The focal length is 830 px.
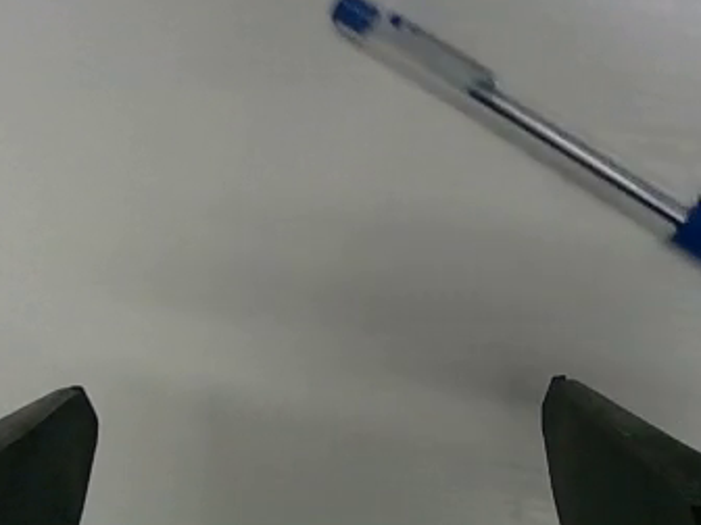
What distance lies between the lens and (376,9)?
17.9 centimetres

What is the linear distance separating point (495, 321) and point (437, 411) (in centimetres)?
2.5

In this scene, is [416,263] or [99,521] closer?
[416,263]

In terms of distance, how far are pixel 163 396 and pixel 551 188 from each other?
0.109 metres

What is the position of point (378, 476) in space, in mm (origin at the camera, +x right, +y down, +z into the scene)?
(7, 51, 196)

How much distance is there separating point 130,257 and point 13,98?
0.165 ft

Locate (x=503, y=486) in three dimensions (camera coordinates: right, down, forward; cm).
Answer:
(3.5, 5.1, 18.7)

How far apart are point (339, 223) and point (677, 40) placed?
0.261 ft

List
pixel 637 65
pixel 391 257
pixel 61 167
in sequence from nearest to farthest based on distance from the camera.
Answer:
pixel 637 65, pixel 391 257, pixel 61 167

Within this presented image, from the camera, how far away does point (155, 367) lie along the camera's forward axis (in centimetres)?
20.9

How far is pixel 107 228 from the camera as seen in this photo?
0.207m

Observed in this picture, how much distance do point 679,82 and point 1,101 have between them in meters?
0.161

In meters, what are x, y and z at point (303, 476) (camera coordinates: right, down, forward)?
(-0.012, 0.053, 0.202)

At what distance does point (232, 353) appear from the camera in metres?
0.202

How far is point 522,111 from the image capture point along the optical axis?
0.173m

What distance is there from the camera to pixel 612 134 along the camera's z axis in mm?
169

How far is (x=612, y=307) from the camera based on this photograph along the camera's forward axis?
174mm

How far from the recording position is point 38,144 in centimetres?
20.9

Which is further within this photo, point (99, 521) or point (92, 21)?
point (99, 521)

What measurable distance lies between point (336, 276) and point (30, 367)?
0.302 ft

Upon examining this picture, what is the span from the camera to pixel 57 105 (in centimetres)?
20.6

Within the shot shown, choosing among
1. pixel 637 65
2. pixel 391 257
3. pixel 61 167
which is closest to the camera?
pixel 637 65

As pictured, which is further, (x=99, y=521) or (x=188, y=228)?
(x=99, y=521)
